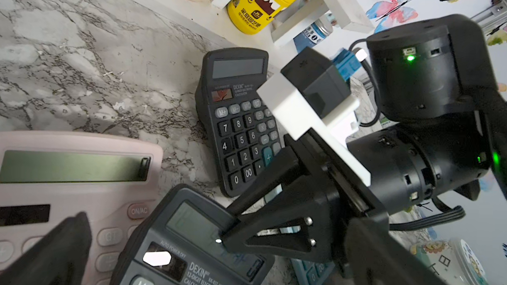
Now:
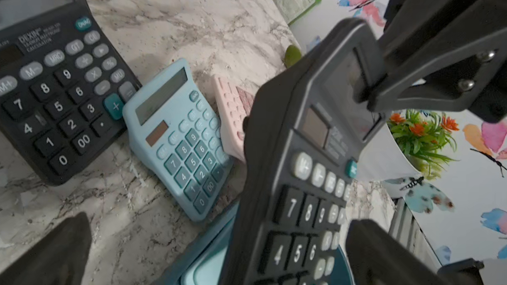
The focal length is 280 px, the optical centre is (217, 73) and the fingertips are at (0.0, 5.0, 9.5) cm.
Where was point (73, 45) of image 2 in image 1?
[256, 101]
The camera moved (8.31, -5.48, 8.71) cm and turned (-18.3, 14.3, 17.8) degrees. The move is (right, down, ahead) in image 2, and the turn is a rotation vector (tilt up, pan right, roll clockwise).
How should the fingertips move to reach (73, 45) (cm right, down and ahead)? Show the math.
Same point in image 1: (256, 101)
Lens distortion: small
Without the rotation = (256, 101) rotated by (18.3, -14.3, -17.8) degrees = (179, 9)
Disparity in x = 179 - 73 = 106 px
Pixels from centre = 179 - 217 = -38 px
Depth = (focal length * move right - pixels from centre * move ahead) / disparity = (280 * 8.31 - (-38) * 8.71) / 106 = (2326.8 - (-330.98)) / 106 = 2657.78 / 106 = 25.1 cm
Right of the camera = (x - centre x) * depth / focal length = (73 - 217) * 25.1 / 280 = -12.9 cm
Down from the camera = (y - centre y) * depth / focal length = (45 - 73) * 25.1 / 280 = -2.5 cm
From the fingertips = (right, down, depth) - fingertips = (-12.9, -2.5, 25.1) - (0.0, 5.0, 9.5) = (-12.9, -7.5, 15.6) cm
Between the fingers? no
